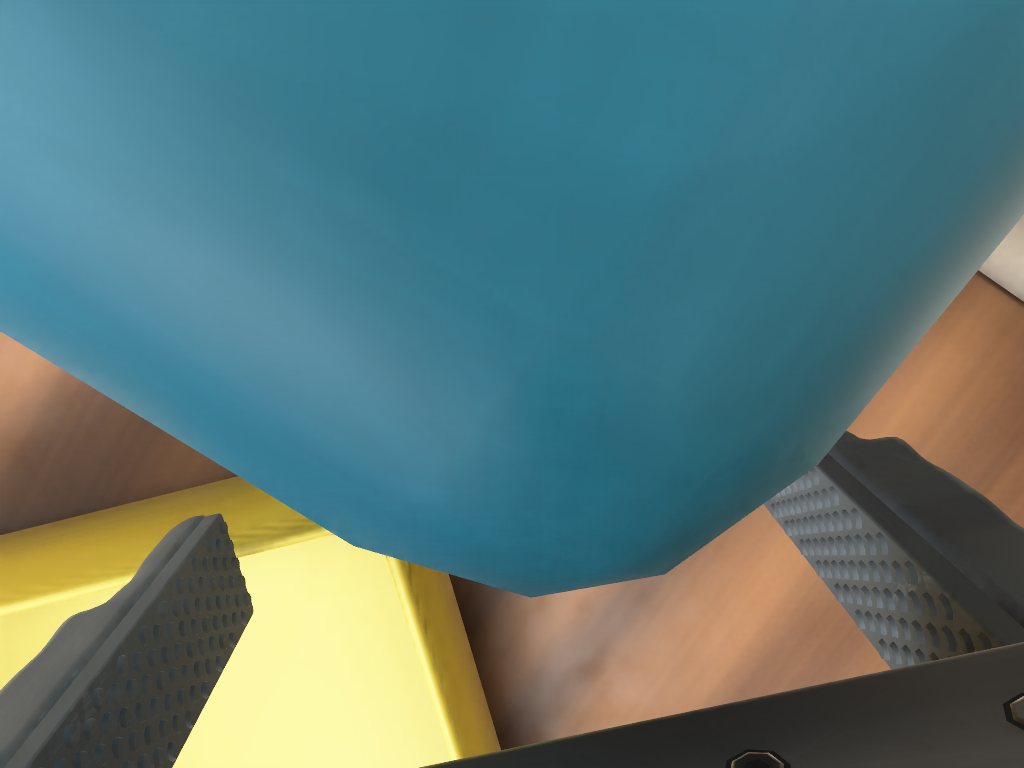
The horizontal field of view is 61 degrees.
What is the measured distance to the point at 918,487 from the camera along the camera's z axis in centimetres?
12.2

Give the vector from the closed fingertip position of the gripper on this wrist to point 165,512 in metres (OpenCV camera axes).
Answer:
(-0.089, 0.009, 0.051)

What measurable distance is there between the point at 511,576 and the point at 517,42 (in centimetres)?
1.8

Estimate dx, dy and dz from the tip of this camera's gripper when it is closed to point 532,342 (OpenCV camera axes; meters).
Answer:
(0.005, -0.027, -0.161)

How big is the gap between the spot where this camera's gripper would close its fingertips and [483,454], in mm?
160

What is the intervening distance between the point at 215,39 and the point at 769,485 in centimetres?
2.2

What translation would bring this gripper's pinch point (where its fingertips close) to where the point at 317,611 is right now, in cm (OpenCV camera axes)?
(-5.5, 4.3, 8.1)

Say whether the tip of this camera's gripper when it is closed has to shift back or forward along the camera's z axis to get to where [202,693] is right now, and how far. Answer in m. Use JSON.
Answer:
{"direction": "back", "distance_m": 0.028}

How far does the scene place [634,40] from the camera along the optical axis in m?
0.021

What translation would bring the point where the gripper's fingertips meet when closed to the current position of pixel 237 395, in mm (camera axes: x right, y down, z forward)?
(-4, -26, -158)

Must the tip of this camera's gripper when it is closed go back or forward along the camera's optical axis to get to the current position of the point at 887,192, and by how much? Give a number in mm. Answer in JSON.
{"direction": "back", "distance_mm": 160}

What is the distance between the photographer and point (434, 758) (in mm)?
279

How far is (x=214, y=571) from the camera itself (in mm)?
173

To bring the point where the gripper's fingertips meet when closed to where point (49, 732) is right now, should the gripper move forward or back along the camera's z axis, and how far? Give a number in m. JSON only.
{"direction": "back", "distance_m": 0.071}

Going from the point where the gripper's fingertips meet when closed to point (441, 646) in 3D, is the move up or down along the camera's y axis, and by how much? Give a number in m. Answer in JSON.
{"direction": "down", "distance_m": 0.041}

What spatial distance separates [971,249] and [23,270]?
0.029 m

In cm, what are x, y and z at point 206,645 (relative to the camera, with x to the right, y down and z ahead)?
(-5.6, 4.8, 16.0)

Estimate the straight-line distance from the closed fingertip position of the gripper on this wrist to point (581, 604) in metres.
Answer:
0.099

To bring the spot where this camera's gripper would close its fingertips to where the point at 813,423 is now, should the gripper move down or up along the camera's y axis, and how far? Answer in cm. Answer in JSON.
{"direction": "up", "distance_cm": 2.5}

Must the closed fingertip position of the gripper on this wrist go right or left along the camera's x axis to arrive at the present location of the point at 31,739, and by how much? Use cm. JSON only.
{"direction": "left", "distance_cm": 5.8}
